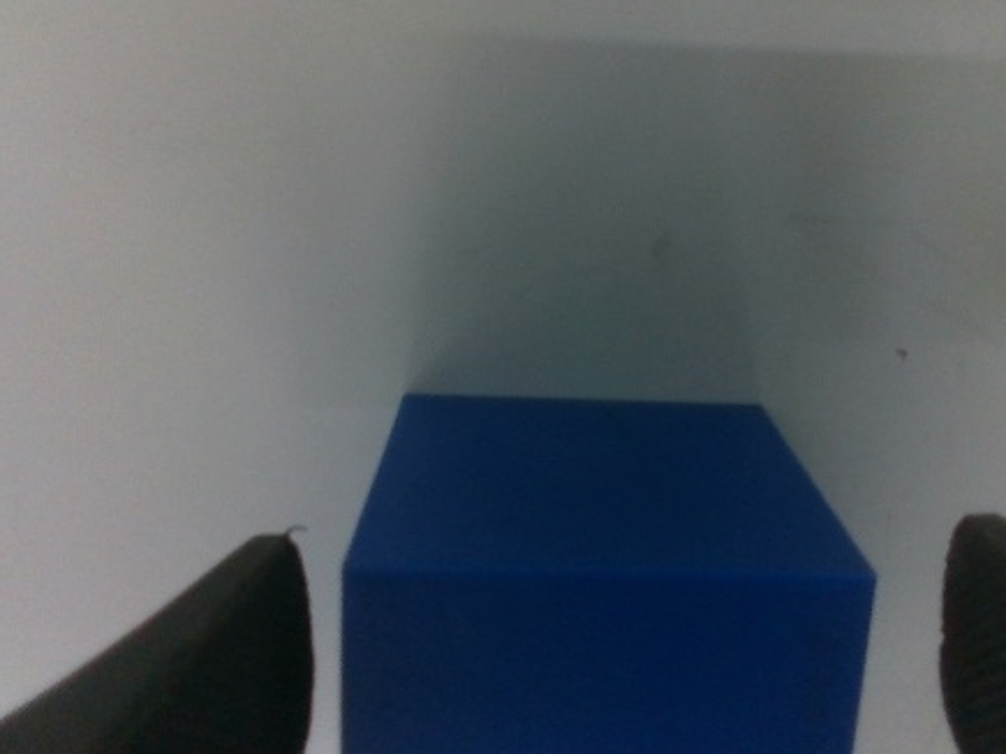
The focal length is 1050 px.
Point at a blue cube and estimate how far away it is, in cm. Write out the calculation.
Location: (602, 581)
Edges: (343, 574), (873, 574)
Size in the image = 873 - 343 = 530 px
Real size ≈ 5.5 cm
Depth = focal length × real size / size in the image = 1050 × 5.5 / 530 = 10.9 cm
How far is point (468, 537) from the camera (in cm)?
11.1
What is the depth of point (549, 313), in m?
0.144
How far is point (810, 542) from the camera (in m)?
0.119
